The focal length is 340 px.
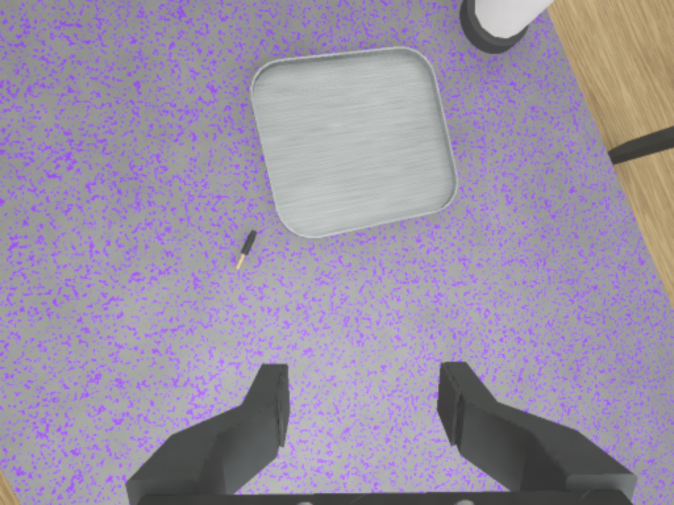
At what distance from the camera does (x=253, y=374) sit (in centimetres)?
37.7

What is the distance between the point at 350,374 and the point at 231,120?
0.318 m

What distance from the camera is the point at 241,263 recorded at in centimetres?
37.4

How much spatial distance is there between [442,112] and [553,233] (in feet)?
0.724

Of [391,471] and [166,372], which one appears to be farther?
[391,471]

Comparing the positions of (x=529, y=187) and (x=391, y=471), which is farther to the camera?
(x=529, y=187)

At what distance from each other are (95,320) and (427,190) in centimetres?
39.1

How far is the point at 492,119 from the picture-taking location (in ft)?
1.468

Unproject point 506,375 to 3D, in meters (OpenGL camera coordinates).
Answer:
(0.216, -0.158, -0.439)

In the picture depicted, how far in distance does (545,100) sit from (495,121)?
8.5cm

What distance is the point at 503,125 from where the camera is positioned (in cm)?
45.0

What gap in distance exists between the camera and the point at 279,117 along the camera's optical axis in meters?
0.389

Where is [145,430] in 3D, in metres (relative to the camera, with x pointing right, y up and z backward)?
(-0.197, -0.184, -0.354)

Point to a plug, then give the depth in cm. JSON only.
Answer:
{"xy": [246, 247], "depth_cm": 37.2}

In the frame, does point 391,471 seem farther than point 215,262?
Yes

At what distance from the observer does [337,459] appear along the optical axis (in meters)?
0.393

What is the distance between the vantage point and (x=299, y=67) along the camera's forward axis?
15.56 inches

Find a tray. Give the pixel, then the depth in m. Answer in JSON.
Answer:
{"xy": [353, 140], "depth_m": 0.405}

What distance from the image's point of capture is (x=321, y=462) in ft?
1.276
